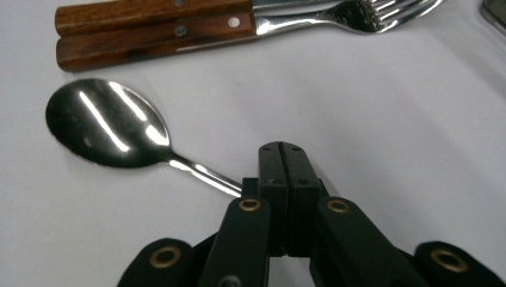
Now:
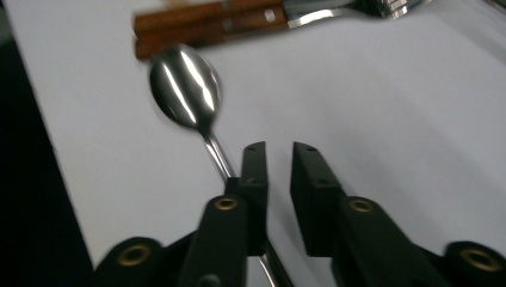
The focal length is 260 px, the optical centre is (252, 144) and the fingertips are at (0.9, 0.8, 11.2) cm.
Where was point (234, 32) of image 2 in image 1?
[188, 42]
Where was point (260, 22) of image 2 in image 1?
[222, 28]
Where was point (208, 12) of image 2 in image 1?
[155, 10]
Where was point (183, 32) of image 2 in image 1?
[122, 37]
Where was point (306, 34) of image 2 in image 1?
[277, 45]
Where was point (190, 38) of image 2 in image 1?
[131, 47]
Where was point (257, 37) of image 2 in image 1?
[217, 48]
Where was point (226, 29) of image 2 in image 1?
[178, 34]
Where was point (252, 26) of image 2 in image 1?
[211, 34]
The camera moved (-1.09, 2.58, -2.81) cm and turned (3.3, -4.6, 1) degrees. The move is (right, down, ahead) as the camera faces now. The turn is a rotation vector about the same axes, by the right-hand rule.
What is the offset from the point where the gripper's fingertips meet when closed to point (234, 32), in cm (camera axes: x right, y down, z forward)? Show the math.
Match in image 1: (188, 42)
Lens distortion: small
With the camera's turn undone = (188, 42) rotated by (-3.3, 4.6, -1) degrees = (209, 61)
Parallax in y = 61 - 32 = 29 px
Pixels from centre = 61 - 144 = -83 px
Depth = (focal length × move down - pixels from centre × move ahead) / parallax = (260 × 2.58 - (-83) × (-2.81)) / 29 = (670.8 - 233.23) / 29 = 437.57 / 29 = 15.1 cm
Right of the camera = (x - centre x) × depth / focal length = (234 - 252) × 15.1 / 260 = -1.0 cm
Down from the camera = (y - centre y) × depth / focal length = (32 - 144) × 15.1 / 260 = -6.5 cm
Offset = (right, down, depth) - fingertips = (-1.0, -6.5, 15.1) - (0.9, 0.8, 11.2) = (-1.9, -7.3, 3.9) cm
Between the fingers? no
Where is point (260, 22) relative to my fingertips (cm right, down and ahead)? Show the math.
Match in image 1: (222, 28)
Lens distortion: small
With the camera's turn undone = (222, 28) rotated by (-3.3, 4.6, -1) degrees = (242, 47)
Parallax in y = 47 - 22 = 25 px
Pixels from centre = 47 - 144 = -97 px
Depth = (focal length × move down - pixels from centre × move ahead) / parallax = (260 × 2.58 - (-97) × (-2.81)) / 25 = (670.8 - 272.57) / 25 = 398.23 / 25 = 15.9 cm
Right of the camera = (x - centre x) × depth / focal length = (260 - 252) × 15.9 / 260 = 0.5 cm
Down from the camera = (y - centre y) × depth / focal length = (22 - 144) × 15.9 / 260 = -7.5 cm
Offset = (right, down, depth) - fingertips = (0.5, -7.5, 15.9) - (0.9, 0.8, 11.2) = (-0.4, -8.3, 4.7) cm
Between the fingers? no
